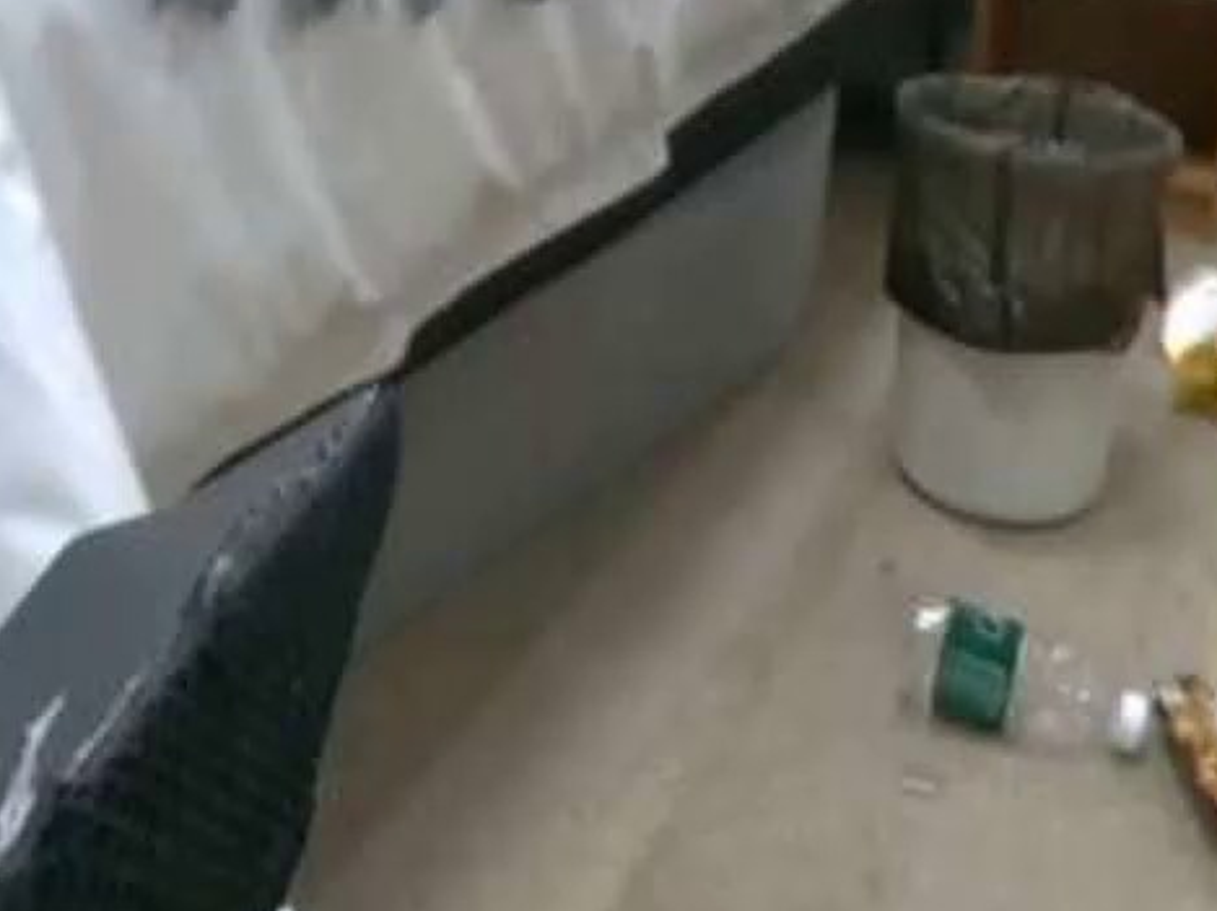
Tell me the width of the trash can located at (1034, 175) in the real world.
21.5 cm
